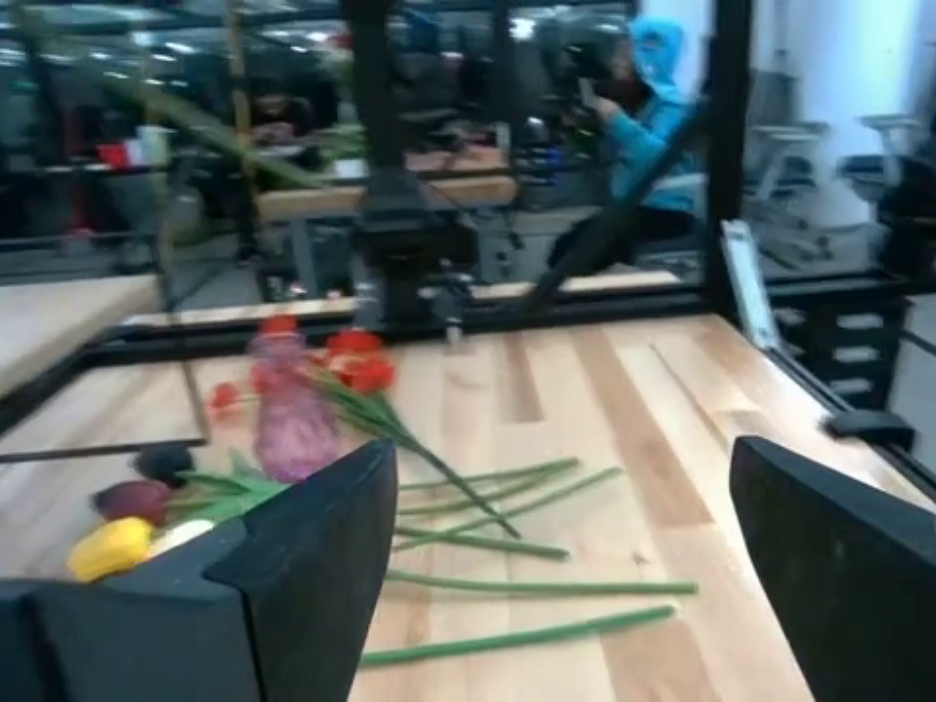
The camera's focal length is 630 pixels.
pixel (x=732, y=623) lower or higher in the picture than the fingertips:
lower
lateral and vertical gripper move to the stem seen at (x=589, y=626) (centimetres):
2.9 to the right / 18.8 down
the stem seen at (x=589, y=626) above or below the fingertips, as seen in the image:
below
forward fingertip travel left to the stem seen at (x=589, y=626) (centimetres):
16.4
